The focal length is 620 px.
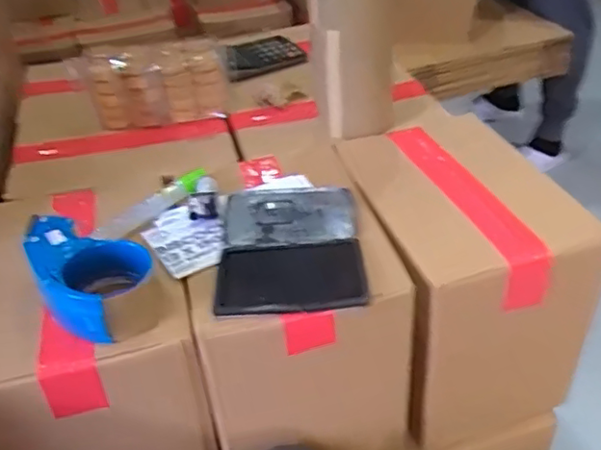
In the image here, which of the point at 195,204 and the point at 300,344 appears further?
the point at 195,204

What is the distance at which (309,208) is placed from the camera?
0.675 meters

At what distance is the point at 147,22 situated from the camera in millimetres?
1832

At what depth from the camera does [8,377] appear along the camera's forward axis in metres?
0.521

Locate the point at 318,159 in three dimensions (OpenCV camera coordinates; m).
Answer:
(0.022, -0.083, 0.784)

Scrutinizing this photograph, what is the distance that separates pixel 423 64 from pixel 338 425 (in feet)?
3.183

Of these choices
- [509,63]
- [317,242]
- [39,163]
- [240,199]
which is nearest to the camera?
[317,242]

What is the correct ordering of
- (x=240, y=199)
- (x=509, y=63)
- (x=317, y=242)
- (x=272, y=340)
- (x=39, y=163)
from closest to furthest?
(x=272, y=340) → (x=317, y=242) → (x=240, y=199) → (x=39, y=163) → (x=509, y=63)

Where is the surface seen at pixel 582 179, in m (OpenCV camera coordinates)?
(0.817, -0.133, 1.806)

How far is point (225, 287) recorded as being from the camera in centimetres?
57.4

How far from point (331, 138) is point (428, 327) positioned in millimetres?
284

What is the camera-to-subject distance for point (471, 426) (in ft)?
2.447

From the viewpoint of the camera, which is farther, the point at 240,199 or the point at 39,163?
the point at 39,163

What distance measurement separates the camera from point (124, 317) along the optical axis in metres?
0.571

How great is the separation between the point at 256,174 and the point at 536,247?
333mm

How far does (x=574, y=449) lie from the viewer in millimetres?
1597

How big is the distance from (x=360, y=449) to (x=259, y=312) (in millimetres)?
260

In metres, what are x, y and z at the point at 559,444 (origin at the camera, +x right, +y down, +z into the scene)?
(0.671, 0.571, 1.616)

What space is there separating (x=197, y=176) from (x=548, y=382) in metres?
0.480

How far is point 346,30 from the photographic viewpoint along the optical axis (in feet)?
2.608

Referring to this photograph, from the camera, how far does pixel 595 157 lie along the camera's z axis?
1.849 metres

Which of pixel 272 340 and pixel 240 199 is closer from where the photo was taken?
pixel 272 340

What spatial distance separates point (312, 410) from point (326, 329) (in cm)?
12.0
